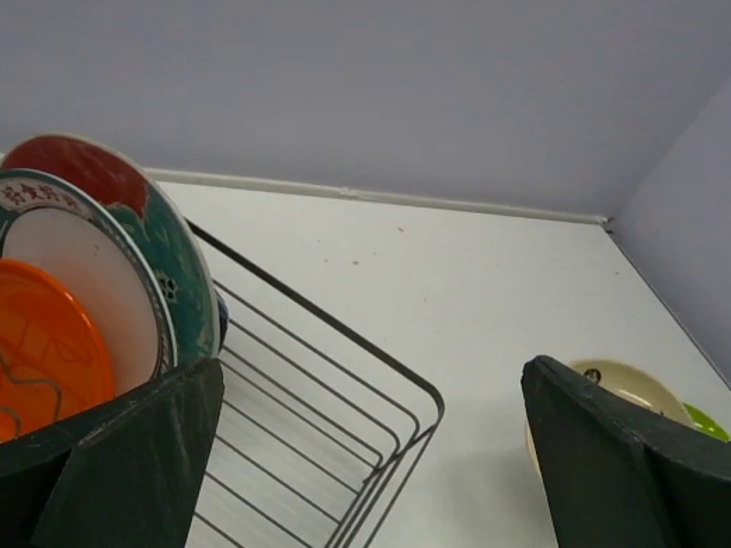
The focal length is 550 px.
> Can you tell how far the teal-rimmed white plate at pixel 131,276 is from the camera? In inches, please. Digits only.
14.2
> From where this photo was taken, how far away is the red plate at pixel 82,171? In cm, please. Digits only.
35.5
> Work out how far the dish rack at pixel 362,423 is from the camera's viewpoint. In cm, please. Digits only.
52.4
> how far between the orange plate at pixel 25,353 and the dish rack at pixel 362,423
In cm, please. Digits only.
28.5
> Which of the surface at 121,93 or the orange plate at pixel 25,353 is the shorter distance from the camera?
orange plate at pixel 25,353
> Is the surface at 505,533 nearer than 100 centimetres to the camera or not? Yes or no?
yes
